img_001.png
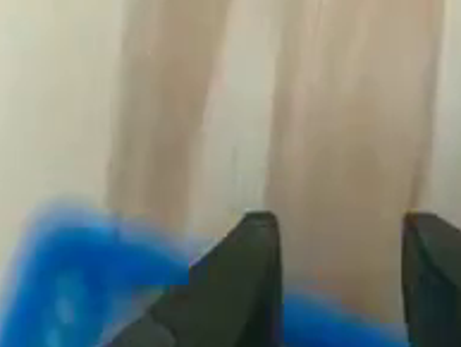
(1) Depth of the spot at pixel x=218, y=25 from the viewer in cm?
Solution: 21.7
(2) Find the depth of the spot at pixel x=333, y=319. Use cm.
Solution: 21.3
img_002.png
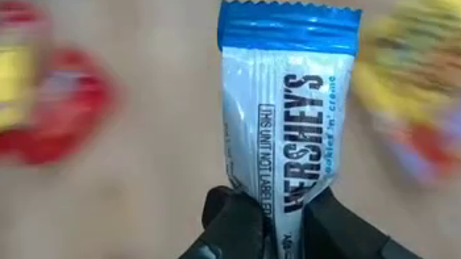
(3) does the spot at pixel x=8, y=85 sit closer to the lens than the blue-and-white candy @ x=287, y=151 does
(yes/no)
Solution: No
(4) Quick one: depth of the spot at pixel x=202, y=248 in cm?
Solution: 7.1
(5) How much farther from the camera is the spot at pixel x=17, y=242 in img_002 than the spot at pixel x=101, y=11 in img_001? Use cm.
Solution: 4.0
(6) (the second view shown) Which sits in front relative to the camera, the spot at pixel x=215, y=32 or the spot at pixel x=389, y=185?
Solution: spot at pixel x=389, y=185
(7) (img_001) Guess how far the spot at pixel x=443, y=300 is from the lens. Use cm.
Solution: 8.6
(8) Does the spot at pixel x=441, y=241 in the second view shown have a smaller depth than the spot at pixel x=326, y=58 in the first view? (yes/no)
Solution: Yes
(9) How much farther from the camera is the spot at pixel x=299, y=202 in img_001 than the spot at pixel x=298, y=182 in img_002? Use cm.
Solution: 12.5
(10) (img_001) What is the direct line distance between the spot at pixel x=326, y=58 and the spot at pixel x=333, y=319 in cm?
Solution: 7.1
